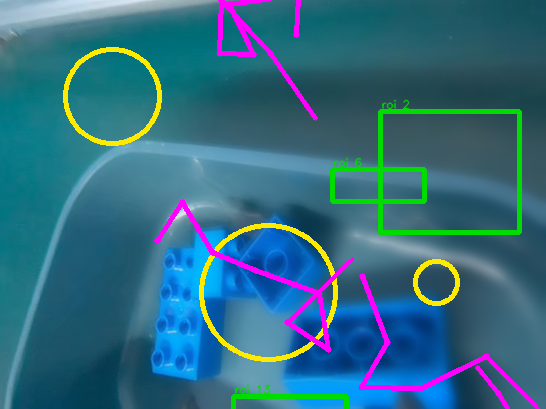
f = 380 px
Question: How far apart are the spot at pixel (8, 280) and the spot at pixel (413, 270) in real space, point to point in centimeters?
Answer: 34.6 centimeters

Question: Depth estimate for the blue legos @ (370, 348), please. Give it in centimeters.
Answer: 15.1 centimeters

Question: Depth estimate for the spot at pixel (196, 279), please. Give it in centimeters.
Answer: 20.0 centimeters

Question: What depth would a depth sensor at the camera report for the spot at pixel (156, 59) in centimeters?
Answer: 30.0 centimeters

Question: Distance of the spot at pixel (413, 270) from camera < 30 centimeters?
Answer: Yes

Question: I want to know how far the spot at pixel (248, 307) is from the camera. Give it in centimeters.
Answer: 20.5 centimeters

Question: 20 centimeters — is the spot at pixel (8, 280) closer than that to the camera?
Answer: No

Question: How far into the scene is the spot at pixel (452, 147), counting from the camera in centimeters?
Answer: 17.2 centimeters

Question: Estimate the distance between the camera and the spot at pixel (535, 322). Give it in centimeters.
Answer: 13.9 centimeters

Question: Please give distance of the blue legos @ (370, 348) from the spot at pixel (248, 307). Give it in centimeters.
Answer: 7.6 centimeters

